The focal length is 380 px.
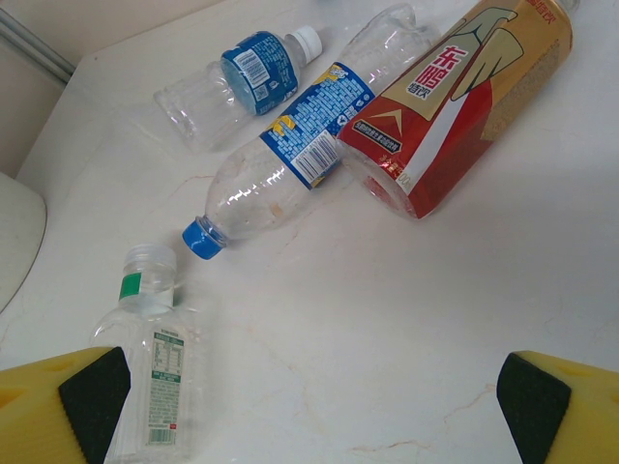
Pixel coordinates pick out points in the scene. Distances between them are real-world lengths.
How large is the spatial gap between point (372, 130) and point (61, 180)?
0.48 m

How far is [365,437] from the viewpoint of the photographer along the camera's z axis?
0.695ft

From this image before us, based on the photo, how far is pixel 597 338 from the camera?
183mm

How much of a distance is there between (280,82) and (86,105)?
412mm

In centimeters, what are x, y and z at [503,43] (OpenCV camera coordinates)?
(10.7, -10.3, 20.6)

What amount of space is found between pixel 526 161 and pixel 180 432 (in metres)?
0.28

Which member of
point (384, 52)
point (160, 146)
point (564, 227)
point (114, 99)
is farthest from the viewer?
point (114, 99)

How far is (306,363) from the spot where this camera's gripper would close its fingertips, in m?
0.16

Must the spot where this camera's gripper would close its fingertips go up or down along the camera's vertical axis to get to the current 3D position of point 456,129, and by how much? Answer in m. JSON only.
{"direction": "up", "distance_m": 0.090}

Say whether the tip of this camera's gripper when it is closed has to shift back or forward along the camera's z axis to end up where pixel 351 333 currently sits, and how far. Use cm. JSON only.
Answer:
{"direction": "forward", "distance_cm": 14.7}

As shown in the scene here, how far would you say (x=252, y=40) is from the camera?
32.9 centimetres

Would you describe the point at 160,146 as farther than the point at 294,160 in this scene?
Yes

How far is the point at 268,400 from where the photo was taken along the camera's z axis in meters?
0.25

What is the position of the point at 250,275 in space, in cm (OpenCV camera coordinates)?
(-4.4, 3.4, 29.7)

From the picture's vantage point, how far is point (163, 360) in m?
0.26

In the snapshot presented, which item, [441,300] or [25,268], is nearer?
[441,300]

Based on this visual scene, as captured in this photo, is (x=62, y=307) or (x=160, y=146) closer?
(x=62, y=307)

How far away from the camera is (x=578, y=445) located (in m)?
0.07

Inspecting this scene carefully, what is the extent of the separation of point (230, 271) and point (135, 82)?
15.16 inches

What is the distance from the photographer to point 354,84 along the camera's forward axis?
25.5cm

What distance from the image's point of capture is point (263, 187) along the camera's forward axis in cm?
26.3

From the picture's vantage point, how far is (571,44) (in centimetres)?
22.0

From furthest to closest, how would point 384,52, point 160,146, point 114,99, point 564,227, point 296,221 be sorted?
1. point 114,99
2. point 160,146
3. point 296,221
4. point 384,52
5. point 564,227

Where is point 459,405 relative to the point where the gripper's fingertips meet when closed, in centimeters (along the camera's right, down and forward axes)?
(7.8, 5.7, 10.3)

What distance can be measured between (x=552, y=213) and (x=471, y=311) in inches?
2.89

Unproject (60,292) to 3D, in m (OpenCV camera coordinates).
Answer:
(-0.269, 0.066, 0.409)

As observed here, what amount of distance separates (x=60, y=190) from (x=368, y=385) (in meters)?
0.49
